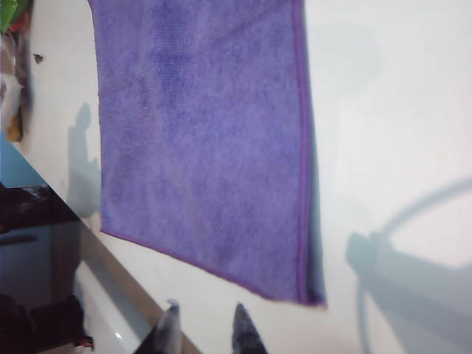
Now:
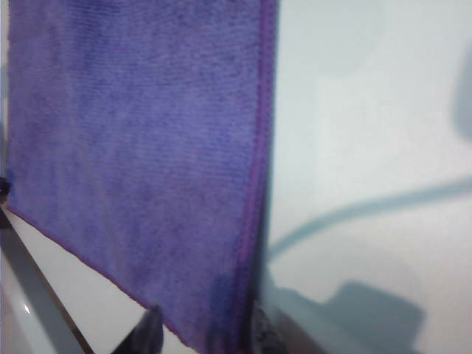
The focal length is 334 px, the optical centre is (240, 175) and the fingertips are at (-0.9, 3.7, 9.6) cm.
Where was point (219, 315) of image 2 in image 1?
[289, 263]
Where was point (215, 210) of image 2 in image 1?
[278, 187]
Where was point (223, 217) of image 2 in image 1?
[284, 191]
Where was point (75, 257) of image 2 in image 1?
[168, 256]
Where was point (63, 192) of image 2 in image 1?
[154, 205]
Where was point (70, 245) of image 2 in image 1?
[162, 246]
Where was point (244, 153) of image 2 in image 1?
[294, 141]
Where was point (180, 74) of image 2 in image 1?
[241, 97]
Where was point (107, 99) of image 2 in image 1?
[188, 124]
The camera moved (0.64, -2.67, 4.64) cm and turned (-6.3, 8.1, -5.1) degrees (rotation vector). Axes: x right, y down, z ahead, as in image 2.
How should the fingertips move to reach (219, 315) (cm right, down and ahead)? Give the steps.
Match in image 1: (289, 263)
Lens distortion: small
Corrected for the turn = (289, 263) rotated by (6.3, -8.1, 5.1) degrees = (235, 226)
Shift in y = 226 - 315 = -89 px
Pixels from centre = 226 - 175 = 51 px
Depth = (focal length * move down - pixels from centre * move ahead) / shift = (334 * (-2.67) - 51 * 4.64) / (-89) = (-891.78 - 236.64) / (-89) = -1128.42 / (-89) = 12.7 cm
Right of the camera = (x - centre x) * depth / focal length = (219 - 240) * 12.7 / 334 = -0.8 cm
Down from the camera = (y - centre y) * depth / focal length = (315 - 175) * 12.7 / 334 = 5.3 cm
From the fingertips = (right, down, depth) - fingertips = (-0.8, 5.3, 12.7) - (-0.9, 3.7, 9.6) = (0.1, 1.6, 3.1) cm
Would the fingertips close on that exact spot? no
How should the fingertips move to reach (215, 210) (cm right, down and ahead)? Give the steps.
Match in image 1: (278, 187)
Lens distortion: small
Corrected for the turn = (278, 187) rotated by (6.3, -8.1, 5.1) degrees = (231, 151)
Shift in y = 151 - 210 = -59 px
Pixels from centre = 151 - 175 = -24 px
Depth = (focal length * move down - pixels from centre * move ahead) / shift = (334 * (-2.67) - (-24) * 4.64) / (-59) = (-891.78 - (-111.36)) / (-59) = -780.42 / (-59) = 13.2 cm
Right of the camera = (x - centre x) * depth / focal length = (215 - 240) * 13.2 / 334 = -1.0 cm
Down from the camera = (y - centre y) * depth / focal length = (210 - 175) * 13.2 / 334 = 1.4 cm
From the fingertips = (right, down, depth) - fingertips = (-1.0, 1.4, 13.2) - (-0.9, 3.7, 9.6) = (-0.1, -2.3, 3.6) cm
Would the fingertips close on that exact spot? no
